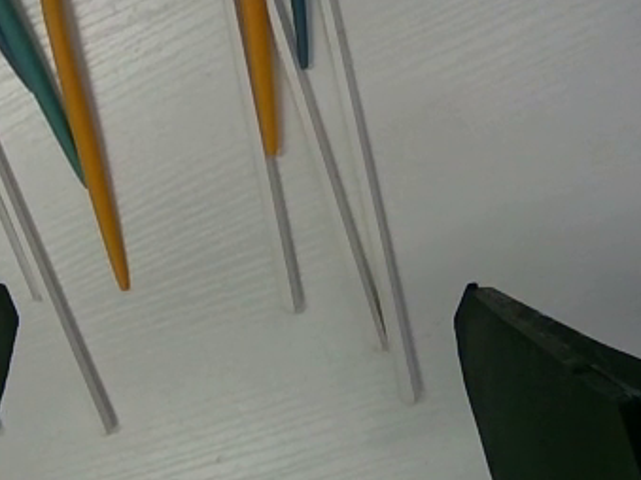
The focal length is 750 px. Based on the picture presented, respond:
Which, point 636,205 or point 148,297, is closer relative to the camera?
point 636,205

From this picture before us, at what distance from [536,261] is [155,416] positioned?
0.17 metres

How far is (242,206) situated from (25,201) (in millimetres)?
96

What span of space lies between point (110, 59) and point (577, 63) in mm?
177

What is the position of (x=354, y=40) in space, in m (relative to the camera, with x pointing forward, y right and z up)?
(0.281, 0.013, 0.075)

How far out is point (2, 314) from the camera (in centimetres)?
14.1

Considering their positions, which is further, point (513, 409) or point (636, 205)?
point (636, 205)

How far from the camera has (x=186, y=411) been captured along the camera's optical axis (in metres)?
0.32

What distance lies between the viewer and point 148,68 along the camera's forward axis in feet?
0.95

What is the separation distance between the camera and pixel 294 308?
0.30 m

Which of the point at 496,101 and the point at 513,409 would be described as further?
the point at 496,101

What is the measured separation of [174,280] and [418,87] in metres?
0.12

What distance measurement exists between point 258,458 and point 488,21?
0.20m

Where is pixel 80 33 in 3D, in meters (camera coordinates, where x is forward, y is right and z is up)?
(0.291, -0.098, 0.084)

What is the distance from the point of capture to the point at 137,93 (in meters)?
0.29

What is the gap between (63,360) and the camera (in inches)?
12.58

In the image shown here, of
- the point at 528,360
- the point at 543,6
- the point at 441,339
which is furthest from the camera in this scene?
the point at 441,339

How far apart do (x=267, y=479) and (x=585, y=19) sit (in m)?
0.22

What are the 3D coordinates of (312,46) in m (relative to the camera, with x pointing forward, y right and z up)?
(0.283, -0.003, 0.074)

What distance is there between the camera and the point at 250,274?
303 millimetres

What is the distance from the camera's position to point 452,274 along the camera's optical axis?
0.29 metres

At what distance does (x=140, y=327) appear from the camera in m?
0.31

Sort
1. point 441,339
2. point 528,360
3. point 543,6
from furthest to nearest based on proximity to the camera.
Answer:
point 441,339 → point 543,6 → point 528,360
